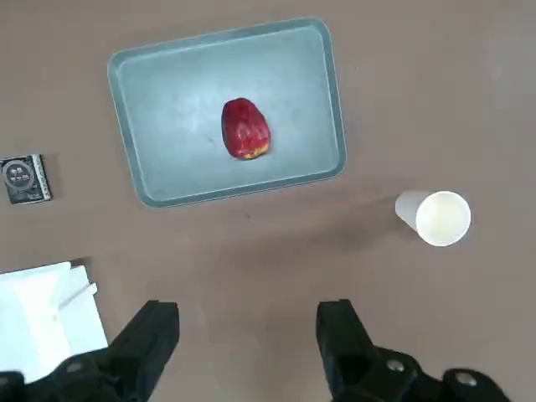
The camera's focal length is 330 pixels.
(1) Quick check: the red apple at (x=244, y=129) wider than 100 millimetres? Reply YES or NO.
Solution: NO.
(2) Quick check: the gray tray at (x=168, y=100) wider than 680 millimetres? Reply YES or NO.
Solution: NO.
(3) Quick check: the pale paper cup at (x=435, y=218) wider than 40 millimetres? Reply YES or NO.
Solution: YES.
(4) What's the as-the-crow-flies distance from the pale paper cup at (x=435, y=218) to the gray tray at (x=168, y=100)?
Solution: 439 millimetres.
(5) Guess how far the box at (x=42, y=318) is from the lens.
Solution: 562 millimetres.
